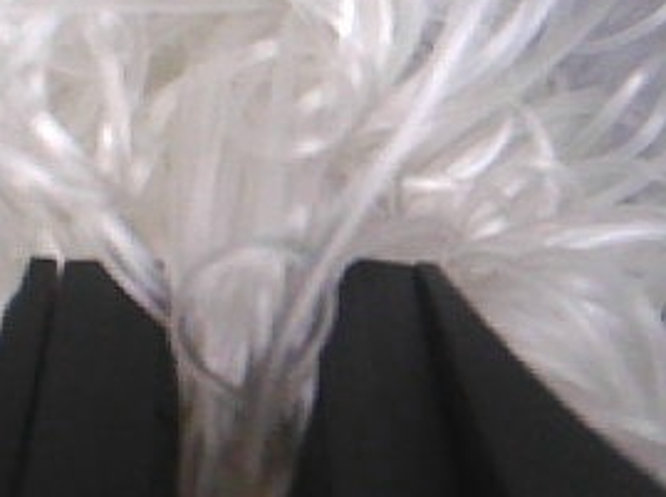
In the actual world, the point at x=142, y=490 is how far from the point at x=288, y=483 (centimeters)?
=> 2.7 centimeters.
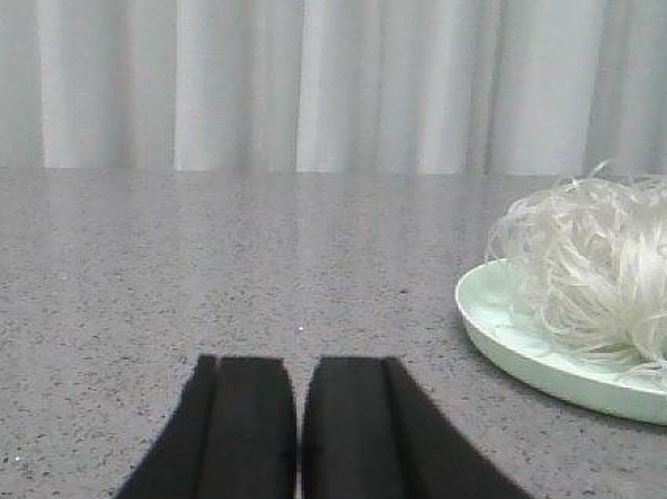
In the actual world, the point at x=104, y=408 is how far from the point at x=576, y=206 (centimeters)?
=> 25.2 centimeters.
